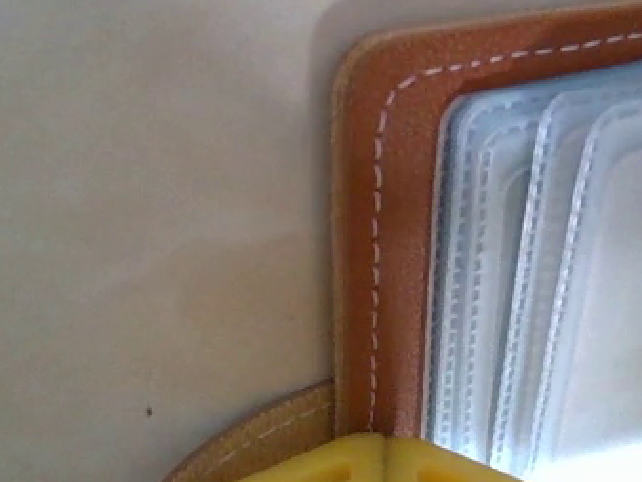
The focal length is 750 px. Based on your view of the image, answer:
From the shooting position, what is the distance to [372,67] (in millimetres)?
67

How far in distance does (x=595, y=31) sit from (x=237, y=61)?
0.04m

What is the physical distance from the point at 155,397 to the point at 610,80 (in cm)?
5.7

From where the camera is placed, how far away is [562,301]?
83mm

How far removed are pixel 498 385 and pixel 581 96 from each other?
36 millimetres

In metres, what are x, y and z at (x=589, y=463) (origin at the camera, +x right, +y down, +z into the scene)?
(0.037, 0.031, 0.102)

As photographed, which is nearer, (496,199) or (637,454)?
(496,199)

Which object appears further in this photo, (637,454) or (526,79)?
(637,454)

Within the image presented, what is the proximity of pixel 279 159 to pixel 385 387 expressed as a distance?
0.03 meters

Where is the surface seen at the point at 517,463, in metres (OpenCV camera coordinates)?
(0.025, 0.029, 0.097)

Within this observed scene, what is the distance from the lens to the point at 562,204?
76 millimetres

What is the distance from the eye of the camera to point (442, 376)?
0.09 m

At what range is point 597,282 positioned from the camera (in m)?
0.08

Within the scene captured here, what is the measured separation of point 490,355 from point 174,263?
3.8cm

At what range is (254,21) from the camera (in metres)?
0.06

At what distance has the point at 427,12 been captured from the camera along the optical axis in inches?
2.72

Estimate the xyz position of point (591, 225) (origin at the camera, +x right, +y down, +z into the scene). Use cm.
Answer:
(2.9, -0.2, 7.8)

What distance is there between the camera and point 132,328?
2.95 inches

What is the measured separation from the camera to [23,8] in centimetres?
5.6

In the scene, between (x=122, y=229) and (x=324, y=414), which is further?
(x=324, y=414)
